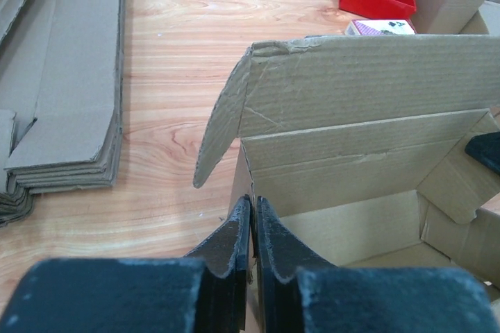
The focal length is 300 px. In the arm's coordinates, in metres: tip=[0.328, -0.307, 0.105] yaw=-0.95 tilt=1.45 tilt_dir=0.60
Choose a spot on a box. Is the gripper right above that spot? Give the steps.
Box: at (441, 16)
Going straight down, the gripper lands at: (228, 254)
Error right in the image ≈ 0.256 m
Error up in the image ≈ 0.315 m
Image right, in the arm's axes = (cos(yaw), sin(yaw)) = (cos(-0.95), sin(-0.95)) = (0.582, -0.813)
Image up, in the arm's axes = (-sin(yaw), cos(yaw)) = (0.813, 0.582)
Move = error right × image right + error up × image up = 0.256 × (0.582, -0.813) + 0.315 × (0.813, 0.582) = (0.405, -0.025) m
Goal = tip + move = (0.328, -0.307) + (0.405, -0.025) = (0.733, -0.332) m
Distance to move = √(0.405² + (-0.025)²) = 0.406 m
Lined up (within 0.02 m)? 0.406 ≥ 0.02, so no
